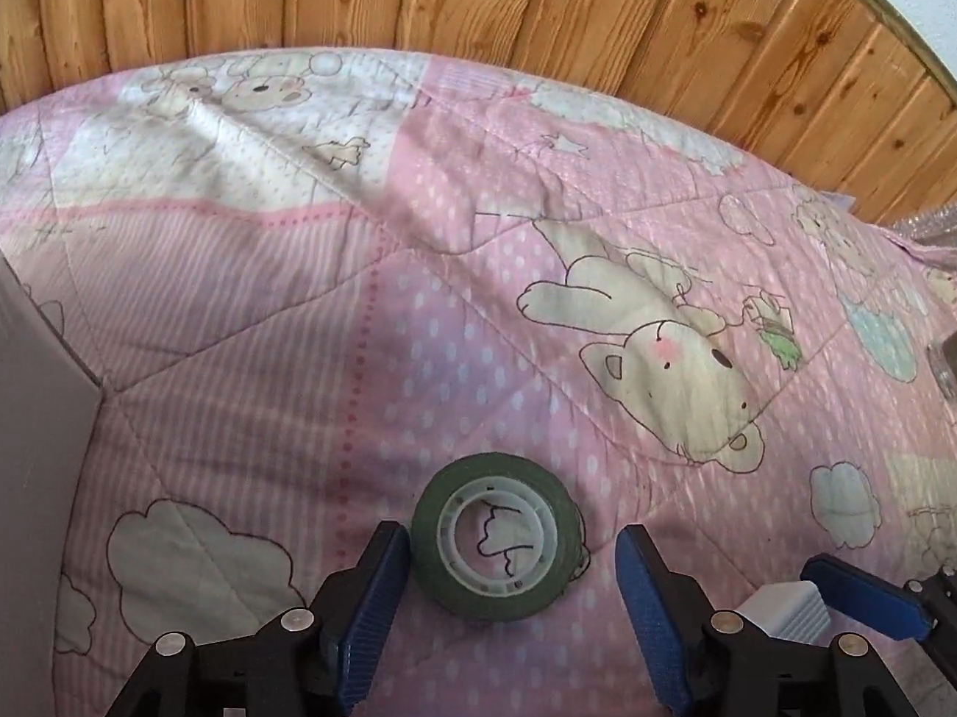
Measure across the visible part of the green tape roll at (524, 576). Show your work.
True size ~ 4.7 cm
Edge pixels: (491, 453), (503, 620)
Apparent size = sqrt((503 - 491)**2 + (620 - 453)**2) = 167 px
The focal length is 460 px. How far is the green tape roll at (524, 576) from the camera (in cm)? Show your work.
Depth = focal length * true size / apparent size = 460 * 4.7 / 167 = 12.9 cm
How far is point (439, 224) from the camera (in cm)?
17.5
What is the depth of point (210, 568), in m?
0.101
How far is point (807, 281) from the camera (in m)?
0.244
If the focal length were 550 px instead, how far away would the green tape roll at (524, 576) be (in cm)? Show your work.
Depth = focal length * true size / apparent size = 550 * 4.7 / 167 = 15.5 cm
